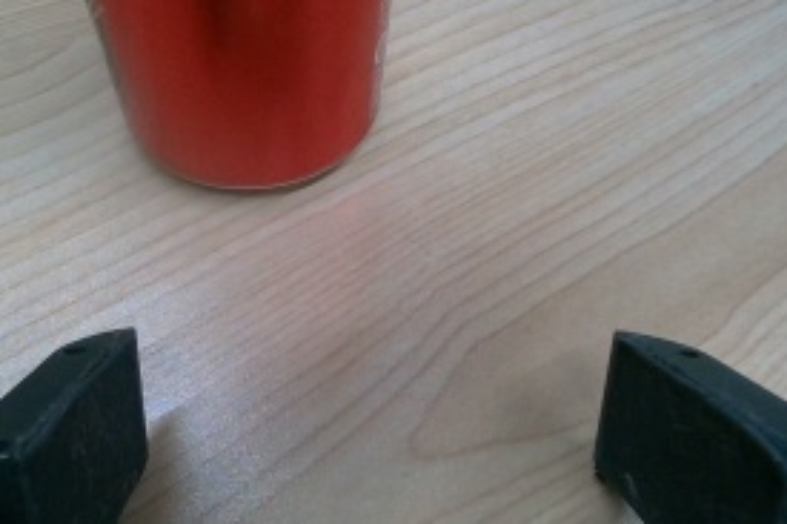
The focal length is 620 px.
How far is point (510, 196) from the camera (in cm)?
13.1
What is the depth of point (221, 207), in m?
0.130
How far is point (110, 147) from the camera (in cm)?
13.8
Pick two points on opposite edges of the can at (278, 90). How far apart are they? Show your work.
Physical size ≈ 5.1 cm
Edge pixels: (118, 90), (379, 90)
Size in the image = 379 - 118 = 261 px
